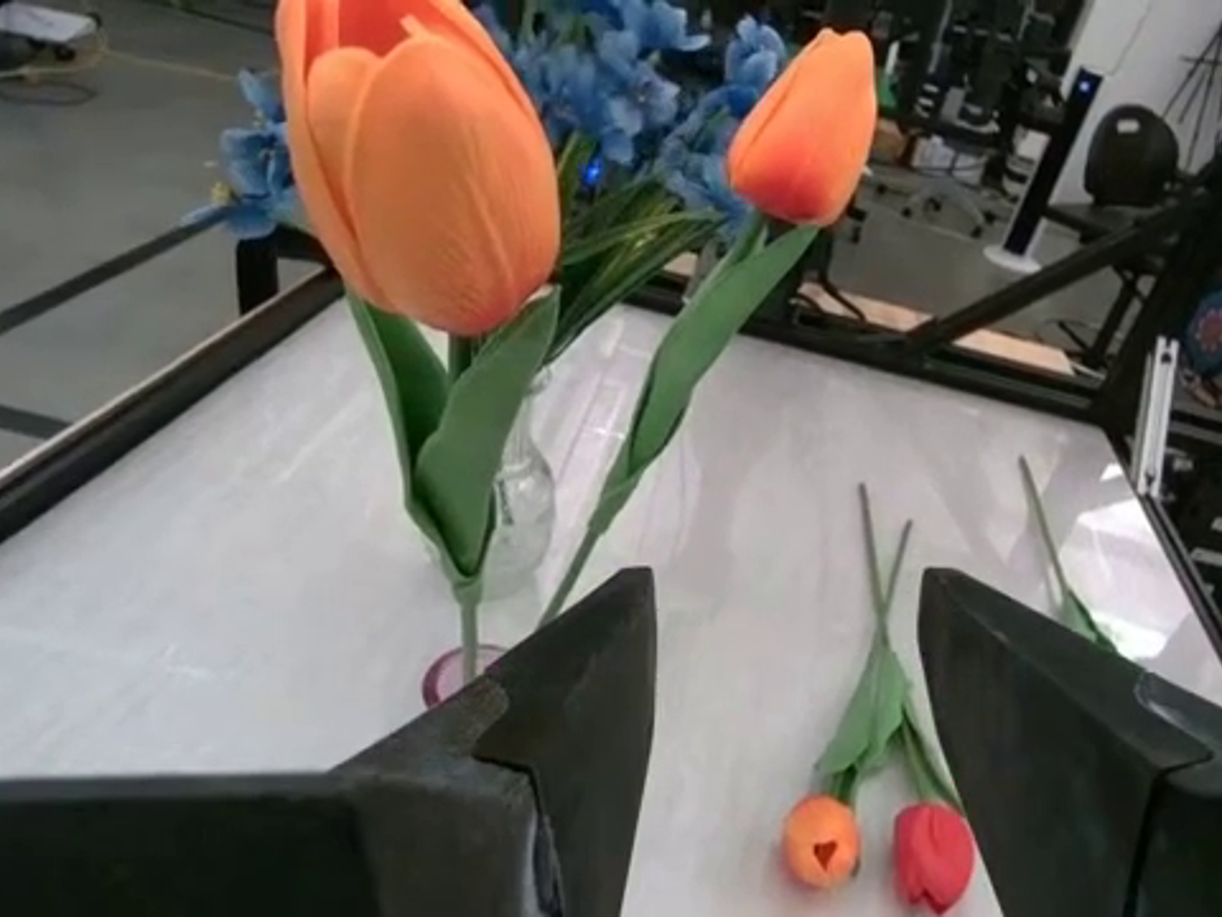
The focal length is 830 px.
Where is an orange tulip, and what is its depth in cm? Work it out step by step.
Location: (426, 177)
Edges: (296, 176), (550, 150)
Size in the image = √((550 − 296)² + (176 − 150)²) = 255 px
Physical size ≈ 3.1 cm
Distance from the camera = focal length × physical size / size in the image = 830 × 3.1 / 255 = 10.1 cm
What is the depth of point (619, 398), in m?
0.676
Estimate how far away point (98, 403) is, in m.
1.800
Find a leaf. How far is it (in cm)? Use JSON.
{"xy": [459, 457], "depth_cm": 15.5}
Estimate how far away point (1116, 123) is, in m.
2.866
